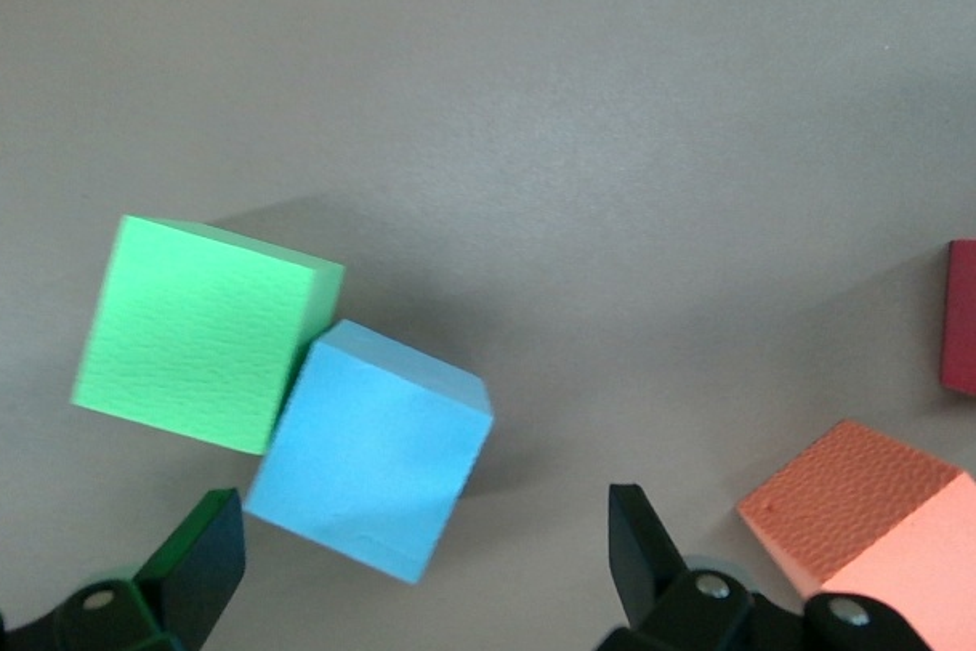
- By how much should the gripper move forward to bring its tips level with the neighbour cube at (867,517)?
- 3.9 cm
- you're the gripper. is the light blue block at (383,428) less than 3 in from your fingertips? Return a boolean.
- True
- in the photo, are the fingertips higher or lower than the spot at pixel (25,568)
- Higher
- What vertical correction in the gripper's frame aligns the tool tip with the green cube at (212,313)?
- Up: 4.4 cm
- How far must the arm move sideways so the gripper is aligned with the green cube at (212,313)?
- Left: 6.7 cm
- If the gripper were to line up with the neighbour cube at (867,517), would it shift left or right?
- Right
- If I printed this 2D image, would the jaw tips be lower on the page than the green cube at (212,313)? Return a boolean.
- True
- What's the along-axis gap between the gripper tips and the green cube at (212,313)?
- 3.1 cm
